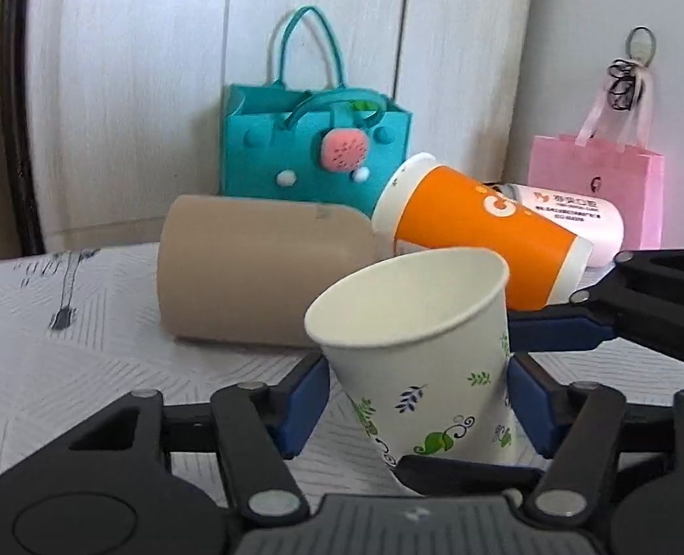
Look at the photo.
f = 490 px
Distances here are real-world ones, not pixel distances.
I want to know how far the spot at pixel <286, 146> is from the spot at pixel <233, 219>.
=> ~0.486m
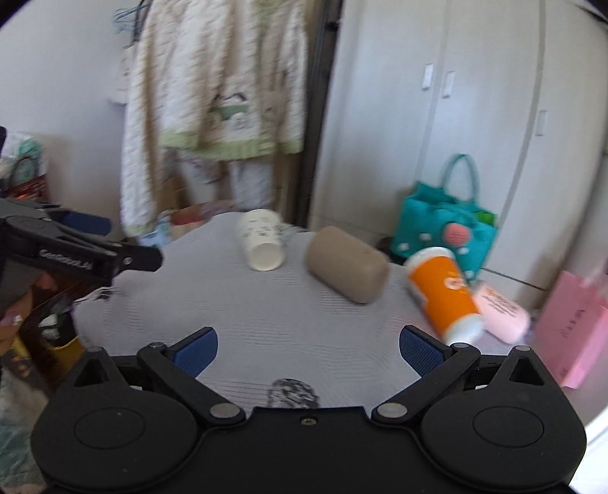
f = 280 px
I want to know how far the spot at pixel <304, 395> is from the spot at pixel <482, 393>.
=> ~0.226m
